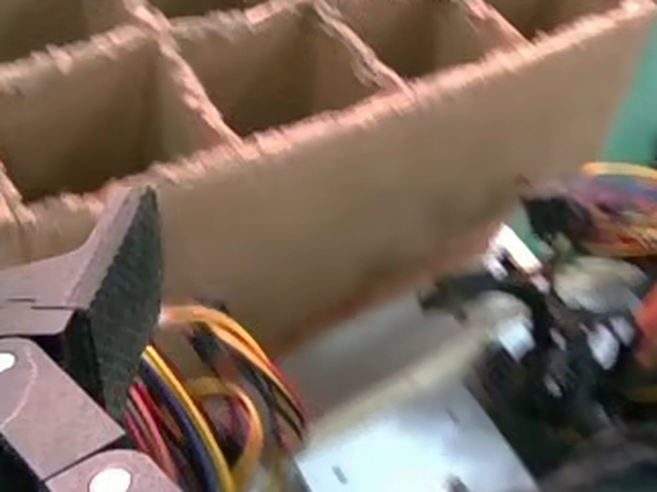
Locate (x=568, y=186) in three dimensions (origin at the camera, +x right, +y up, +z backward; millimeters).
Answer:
(96, 24, -348)

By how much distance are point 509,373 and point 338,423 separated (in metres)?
0.069

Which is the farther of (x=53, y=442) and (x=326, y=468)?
(x=326, y=468)

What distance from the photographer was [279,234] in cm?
38.8

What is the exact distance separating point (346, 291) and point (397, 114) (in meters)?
0.124

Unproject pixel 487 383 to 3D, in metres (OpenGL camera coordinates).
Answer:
(0.063, -0.053, -0.352)

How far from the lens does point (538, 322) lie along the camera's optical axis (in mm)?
342

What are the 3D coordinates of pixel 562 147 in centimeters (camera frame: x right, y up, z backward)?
(12.8, 5.4, -47.4)

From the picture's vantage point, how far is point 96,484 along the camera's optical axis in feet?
0.281

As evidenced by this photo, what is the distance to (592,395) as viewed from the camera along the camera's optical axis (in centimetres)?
34.3

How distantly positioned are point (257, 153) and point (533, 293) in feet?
0.392

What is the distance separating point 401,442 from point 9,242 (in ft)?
0.514

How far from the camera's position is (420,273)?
0.496 m

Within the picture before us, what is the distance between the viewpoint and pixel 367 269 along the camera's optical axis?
1.503 feet

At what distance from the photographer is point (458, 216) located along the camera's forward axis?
1.542ft

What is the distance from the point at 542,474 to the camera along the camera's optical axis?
342 millimetres

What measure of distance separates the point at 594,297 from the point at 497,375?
5.0 centimetres

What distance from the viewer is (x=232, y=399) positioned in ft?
0.917

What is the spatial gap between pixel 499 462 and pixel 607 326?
0.067 metres
